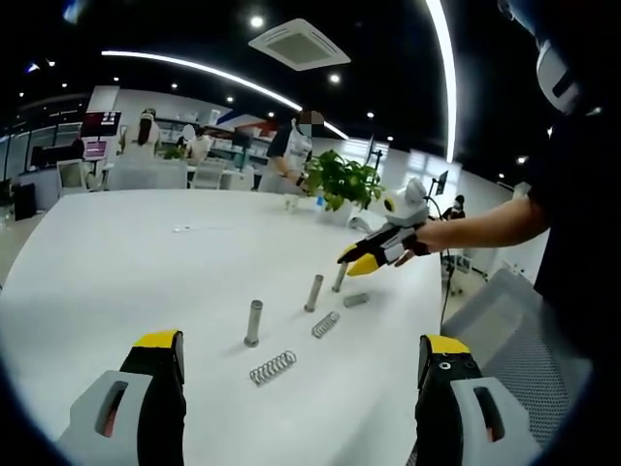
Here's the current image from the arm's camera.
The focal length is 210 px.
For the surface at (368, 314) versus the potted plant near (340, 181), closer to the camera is the surface at (368, 314).
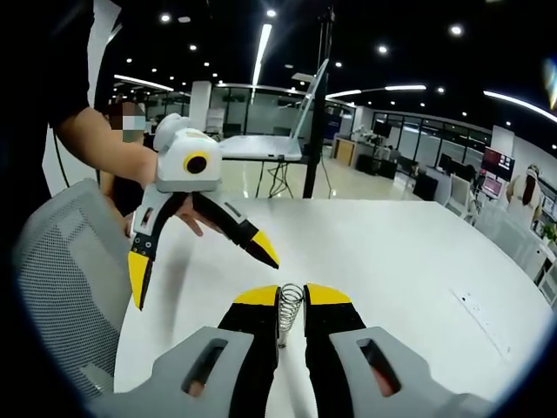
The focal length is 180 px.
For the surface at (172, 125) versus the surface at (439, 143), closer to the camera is the surface at (172, 125).
